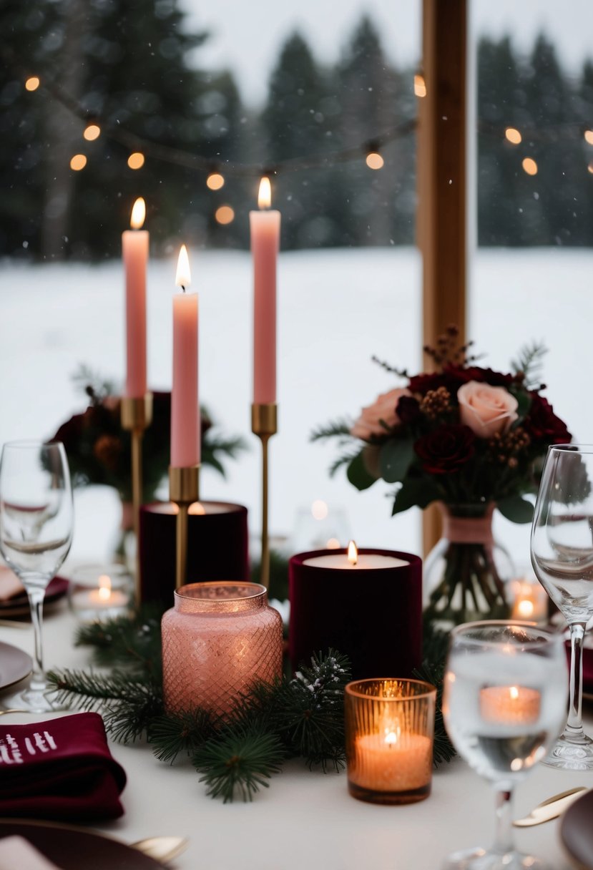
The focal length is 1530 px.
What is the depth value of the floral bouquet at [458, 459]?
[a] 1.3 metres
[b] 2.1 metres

a

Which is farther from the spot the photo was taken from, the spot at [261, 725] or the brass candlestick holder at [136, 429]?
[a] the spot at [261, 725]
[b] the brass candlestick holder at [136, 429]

b

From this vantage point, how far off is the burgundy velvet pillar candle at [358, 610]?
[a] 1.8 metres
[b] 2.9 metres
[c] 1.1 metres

c

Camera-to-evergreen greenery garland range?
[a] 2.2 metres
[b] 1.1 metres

b

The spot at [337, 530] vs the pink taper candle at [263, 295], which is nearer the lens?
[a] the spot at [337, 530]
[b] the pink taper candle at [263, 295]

b

